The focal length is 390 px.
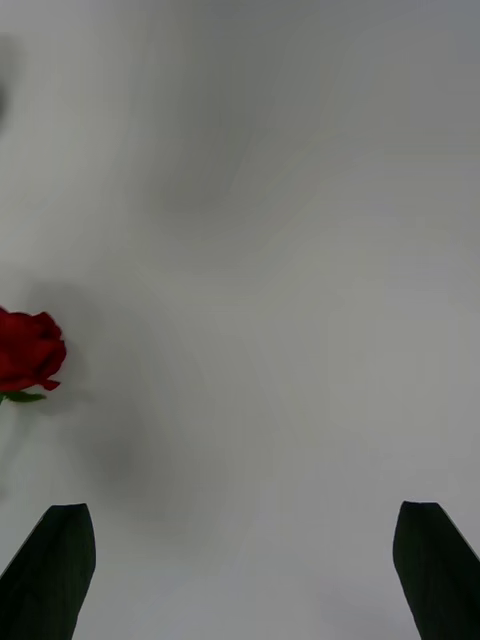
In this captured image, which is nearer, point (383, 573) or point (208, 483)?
point (383, 573)

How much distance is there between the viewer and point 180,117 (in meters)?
0.298

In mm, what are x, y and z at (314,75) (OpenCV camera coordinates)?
(54, -169, 267)

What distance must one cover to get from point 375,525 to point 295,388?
0.316ft

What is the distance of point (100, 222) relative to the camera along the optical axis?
0.316 m

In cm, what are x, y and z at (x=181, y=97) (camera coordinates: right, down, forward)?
(-4.1, -17.1, 29.8)

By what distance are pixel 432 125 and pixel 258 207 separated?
0.119 metres

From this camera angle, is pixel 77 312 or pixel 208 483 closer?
pixel 208 483

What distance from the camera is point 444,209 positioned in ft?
0.780

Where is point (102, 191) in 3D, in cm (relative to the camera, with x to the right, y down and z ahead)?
(-10.7, -10.5, 31.7)

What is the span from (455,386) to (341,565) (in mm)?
133

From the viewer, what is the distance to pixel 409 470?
23.7cm

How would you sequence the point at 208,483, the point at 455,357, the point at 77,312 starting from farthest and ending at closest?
the point at 77,312 > the point at 208,483 > the point at 455,357

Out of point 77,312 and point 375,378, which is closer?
point 375,378

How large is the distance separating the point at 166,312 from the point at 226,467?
11.9 centimetres

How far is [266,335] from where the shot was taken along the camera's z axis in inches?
10.58

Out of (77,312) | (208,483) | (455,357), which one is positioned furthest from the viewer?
(77,312)

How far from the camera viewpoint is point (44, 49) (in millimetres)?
344

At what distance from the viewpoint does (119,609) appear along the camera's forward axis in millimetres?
294

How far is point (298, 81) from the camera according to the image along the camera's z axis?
27.0cm

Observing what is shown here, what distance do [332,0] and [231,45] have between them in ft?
0.243

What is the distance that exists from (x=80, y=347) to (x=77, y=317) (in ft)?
0.081

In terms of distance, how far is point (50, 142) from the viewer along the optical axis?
0.337 m
